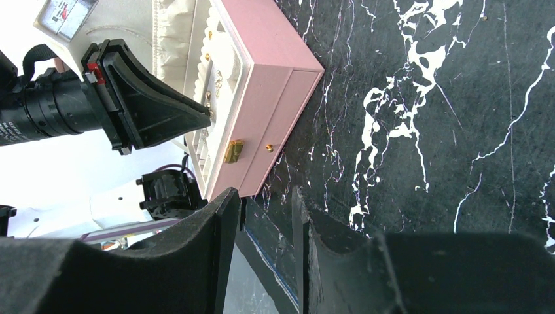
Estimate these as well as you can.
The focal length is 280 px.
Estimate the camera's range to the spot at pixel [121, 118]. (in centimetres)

About 27.9 cm.

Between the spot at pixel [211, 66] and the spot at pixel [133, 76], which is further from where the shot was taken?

The spot at pixel [211, 66].

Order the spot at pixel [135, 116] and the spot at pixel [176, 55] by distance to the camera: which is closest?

The spot at pixel [135, 116].

